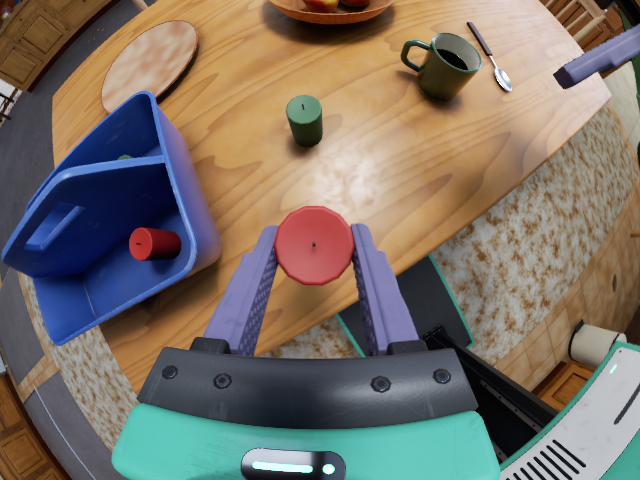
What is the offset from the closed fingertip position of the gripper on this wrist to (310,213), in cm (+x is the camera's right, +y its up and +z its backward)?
(-0.2, 1.2, 2.9)

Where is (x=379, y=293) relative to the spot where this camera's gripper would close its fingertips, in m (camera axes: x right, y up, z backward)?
(0.026, -0.023, 0.070)

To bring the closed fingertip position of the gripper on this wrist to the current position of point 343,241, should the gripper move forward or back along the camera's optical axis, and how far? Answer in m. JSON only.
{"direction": "back", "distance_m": 0.029}

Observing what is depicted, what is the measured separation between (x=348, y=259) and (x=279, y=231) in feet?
0.130

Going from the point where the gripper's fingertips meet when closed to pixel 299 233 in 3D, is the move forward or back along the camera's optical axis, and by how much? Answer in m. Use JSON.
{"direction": "back", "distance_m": 0.027}

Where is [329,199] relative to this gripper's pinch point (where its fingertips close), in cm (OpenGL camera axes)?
(1.6, 5.3, -18.7)

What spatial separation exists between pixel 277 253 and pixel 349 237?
0.039m

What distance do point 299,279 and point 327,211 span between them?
1.54 inches

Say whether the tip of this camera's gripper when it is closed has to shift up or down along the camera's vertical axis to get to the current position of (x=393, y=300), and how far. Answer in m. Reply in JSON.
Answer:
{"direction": "down", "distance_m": 0.025}

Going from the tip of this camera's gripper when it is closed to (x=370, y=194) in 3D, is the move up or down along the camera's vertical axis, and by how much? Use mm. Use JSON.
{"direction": "up", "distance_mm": 60}

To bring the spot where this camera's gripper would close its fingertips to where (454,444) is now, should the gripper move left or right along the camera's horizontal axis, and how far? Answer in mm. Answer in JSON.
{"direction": "right", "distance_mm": 29}

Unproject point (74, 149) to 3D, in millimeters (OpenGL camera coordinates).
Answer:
(-365, 135, -251)

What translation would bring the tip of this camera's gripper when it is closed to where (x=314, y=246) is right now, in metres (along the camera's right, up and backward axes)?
(0.000, -0.006, 0.028)

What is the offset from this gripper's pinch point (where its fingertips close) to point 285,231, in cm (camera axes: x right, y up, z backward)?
(-1.6, 0.2, 2.8)

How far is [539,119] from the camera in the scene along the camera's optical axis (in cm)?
35.1

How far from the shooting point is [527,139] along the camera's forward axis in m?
0.350

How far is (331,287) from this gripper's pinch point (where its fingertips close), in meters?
0.194

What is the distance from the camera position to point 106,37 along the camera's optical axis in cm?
122.7

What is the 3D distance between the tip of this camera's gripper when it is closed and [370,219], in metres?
0.199

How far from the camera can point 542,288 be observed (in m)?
1.060
